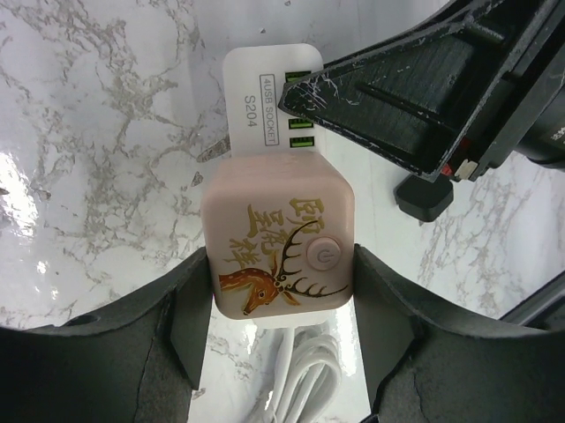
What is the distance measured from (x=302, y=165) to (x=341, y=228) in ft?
0.113

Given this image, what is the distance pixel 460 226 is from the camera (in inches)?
13.50

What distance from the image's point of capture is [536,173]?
39.2 centimetres

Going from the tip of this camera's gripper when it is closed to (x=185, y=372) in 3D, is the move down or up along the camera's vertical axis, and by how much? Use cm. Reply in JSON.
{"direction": "down", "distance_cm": 2.9}

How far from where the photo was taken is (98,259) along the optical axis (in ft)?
0.601

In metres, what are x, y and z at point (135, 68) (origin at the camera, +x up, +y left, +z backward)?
(0.071, 0.075, -0.169)

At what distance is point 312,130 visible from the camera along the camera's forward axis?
7.08 inches

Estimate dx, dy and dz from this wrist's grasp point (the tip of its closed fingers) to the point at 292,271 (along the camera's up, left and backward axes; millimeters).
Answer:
(-4, -4, 18)

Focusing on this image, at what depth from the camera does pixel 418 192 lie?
0.884ft

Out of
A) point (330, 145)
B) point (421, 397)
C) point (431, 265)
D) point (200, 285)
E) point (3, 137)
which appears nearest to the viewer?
point (421, 397)

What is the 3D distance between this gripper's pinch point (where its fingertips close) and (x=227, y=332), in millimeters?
115

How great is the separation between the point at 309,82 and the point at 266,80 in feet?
0.074

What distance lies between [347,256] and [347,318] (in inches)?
7.07

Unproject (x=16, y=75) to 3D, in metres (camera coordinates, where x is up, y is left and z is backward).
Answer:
(0.059, 0.117, -0.147)

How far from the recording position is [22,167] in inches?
6.17

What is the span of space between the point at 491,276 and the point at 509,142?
310mm

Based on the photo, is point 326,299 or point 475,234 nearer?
point 326,299

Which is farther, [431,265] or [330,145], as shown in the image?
[431,265]

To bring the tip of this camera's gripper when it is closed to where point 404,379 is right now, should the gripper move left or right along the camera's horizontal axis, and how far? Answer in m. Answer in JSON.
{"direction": "right", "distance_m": 0.030}

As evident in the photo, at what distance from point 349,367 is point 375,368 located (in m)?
0.222

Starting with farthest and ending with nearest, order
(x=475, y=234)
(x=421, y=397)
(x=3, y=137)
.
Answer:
(x=475, y=234)
(x=3, y=137)
(x=421, y=397)

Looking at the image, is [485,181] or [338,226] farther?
[485,181]

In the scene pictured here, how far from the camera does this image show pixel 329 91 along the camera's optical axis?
0.160 m

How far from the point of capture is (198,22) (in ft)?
0.582

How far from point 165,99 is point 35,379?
0.517ft

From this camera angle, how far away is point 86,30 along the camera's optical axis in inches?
6.12

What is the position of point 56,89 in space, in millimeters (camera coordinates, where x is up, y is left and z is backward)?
(56, 105, -156)
